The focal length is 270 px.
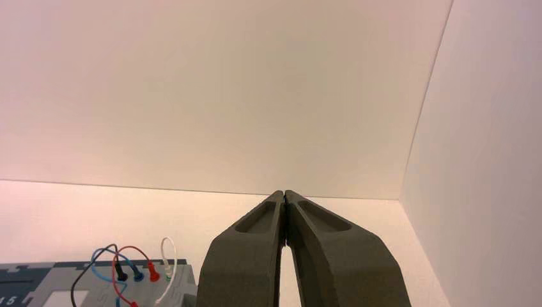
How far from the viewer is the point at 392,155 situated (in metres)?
0.57

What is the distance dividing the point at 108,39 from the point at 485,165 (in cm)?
64.2

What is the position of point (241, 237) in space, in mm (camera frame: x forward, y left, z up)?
(85, 8, -26)

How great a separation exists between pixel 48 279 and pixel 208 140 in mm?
333

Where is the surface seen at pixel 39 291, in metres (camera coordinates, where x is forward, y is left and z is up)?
(0.370, 0.311, -0.188)

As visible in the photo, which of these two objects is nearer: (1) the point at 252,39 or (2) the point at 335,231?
(2) the point at 335,231

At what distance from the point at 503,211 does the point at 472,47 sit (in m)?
0.25

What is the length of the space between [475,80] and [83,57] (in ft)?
2.18

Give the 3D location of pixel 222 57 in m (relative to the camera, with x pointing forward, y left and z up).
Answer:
(0.488, 0.081, 0.175)

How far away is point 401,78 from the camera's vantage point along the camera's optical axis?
49.9 cm

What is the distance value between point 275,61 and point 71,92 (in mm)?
405

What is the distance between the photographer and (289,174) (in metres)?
0.59

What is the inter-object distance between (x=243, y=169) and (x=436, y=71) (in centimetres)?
41.5

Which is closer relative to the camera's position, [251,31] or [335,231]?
[335,231]

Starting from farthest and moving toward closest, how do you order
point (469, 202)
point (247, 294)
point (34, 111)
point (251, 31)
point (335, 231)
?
point (34, 111) > point (251, 31) > point (469, 202) > point (335, 231) > point (247, 294)

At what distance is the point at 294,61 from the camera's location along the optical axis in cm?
49.1

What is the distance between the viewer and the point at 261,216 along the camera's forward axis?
10.4 centimetres

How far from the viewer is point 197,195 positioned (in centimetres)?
59.2

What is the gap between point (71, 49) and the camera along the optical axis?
19.48 inches

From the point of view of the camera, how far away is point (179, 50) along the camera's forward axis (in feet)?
1.59

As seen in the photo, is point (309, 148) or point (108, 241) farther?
point (309, 148)

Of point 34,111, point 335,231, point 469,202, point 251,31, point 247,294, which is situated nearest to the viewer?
point 247,294

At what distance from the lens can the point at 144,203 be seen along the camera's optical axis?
0.56m
